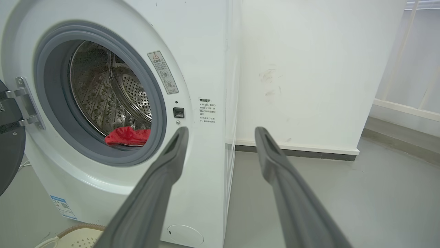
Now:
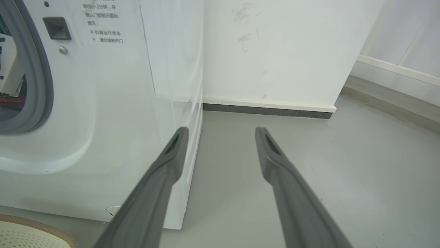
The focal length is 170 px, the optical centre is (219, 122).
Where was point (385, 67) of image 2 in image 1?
[406, 110]
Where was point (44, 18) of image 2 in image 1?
[173, 108]
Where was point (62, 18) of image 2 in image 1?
[183, 108]
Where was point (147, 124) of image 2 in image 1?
[217, 163]
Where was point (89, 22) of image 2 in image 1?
[200, 114]
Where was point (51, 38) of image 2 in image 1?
[174, 116]
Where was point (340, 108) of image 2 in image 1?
[364, 151]
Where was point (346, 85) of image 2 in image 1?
[369, 128]
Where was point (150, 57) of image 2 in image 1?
[226, 128]
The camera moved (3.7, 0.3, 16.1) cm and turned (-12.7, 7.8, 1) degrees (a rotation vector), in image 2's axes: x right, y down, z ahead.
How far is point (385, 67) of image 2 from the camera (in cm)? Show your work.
Match in image 1: (406, 110)
Lens distortion: too large to triangulate
Estimated depth ≈ 112.5 cm
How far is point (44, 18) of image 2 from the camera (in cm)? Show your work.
Match in image 1: (173, 108)
Lens distortion: too large to triangulate
Estimated depth ≈ 16.1 cm
